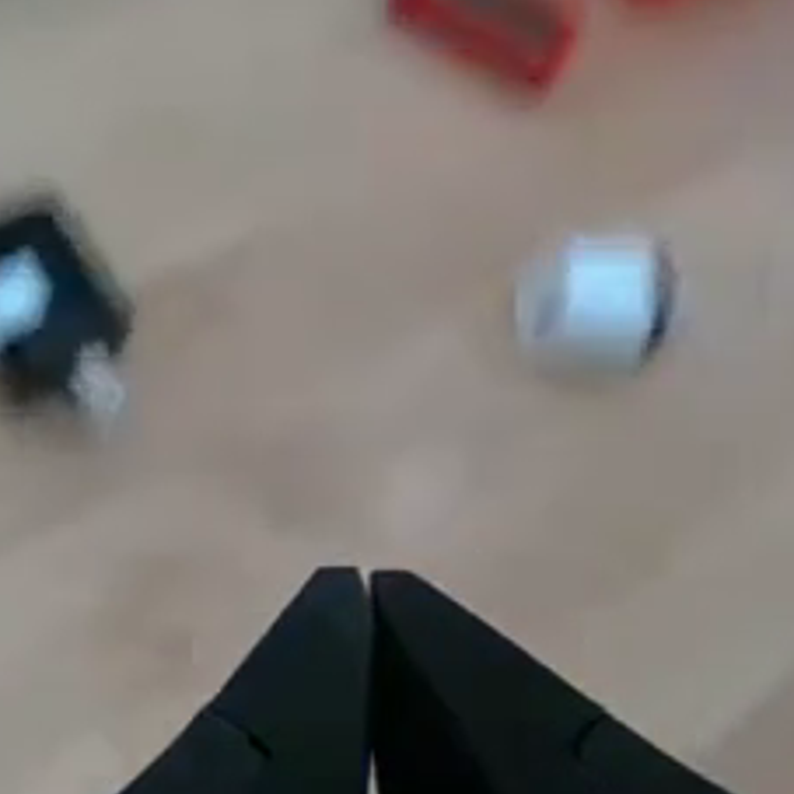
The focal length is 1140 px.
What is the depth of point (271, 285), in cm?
31.5
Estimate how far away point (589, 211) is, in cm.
36.3
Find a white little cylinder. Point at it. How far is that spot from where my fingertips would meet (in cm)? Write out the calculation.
Where the fingertips would meet: pixel (362, 609), depth ≈ 11.0 cm
White little cylinder: pixel (592, 299), depth ≈ 31.5 cm
Forward = object depth - fingertip depth = 31.5 - 11.0 = 20.5 cm
Right of the fingertips ≈ 8.3 cm
Down from the fingertips ≈ -5.0 cm
Straight-line distance = √(forward² + right² + down²) = √(20.5² + 8.3² + (-5.0)²) = 22.7 cm
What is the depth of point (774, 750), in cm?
30.7
